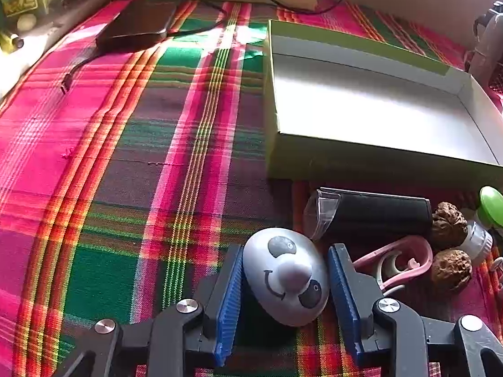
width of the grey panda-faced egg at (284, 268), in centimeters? 3.2 centimeters
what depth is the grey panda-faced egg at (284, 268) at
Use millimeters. 106 millimeters
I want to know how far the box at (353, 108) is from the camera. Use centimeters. 21.6 centimeters
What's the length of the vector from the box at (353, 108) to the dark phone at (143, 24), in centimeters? 22.5 centimeters
